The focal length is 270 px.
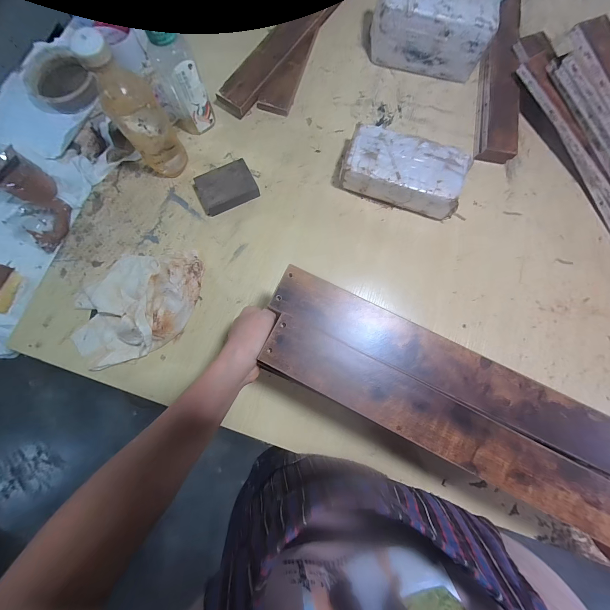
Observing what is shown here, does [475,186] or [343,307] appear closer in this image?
[343,307]

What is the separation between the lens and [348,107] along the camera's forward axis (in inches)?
21.45

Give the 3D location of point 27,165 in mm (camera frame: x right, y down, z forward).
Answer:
(-474, -239, 454)

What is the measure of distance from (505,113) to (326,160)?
0.358 metres

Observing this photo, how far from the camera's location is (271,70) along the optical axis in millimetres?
524

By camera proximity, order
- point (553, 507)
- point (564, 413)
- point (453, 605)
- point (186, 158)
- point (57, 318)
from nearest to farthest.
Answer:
point (453, 605)
point (553, 507)
point (564, 413)
point (57, 318)
point (186, 158)

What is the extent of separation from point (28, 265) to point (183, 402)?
44.7 cm

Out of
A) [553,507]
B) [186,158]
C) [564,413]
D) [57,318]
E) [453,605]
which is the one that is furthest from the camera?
[186,158]

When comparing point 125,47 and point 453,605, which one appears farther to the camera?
point 125,47

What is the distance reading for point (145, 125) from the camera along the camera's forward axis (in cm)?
38.5

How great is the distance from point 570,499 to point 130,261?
66.0 cm

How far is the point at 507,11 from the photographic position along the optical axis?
553mm

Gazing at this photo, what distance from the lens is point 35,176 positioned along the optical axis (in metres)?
0.467

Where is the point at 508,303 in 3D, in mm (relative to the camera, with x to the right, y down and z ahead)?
(371, -4, 483)

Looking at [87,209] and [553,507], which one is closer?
[553,507]

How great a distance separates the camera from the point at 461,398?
0.305 meters

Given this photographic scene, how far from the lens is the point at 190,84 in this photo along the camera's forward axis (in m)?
0.430

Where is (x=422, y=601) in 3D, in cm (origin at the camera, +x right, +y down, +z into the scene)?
(7.9, 20.0, 17.9)

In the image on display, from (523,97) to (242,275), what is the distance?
2.153ft

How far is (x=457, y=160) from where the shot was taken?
0.455 meters

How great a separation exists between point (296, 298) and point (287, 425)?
23.0 centimetres

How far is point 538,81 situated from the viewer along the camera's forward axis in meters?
0.502

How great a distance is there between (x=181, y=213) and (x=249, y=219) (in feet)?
0.414
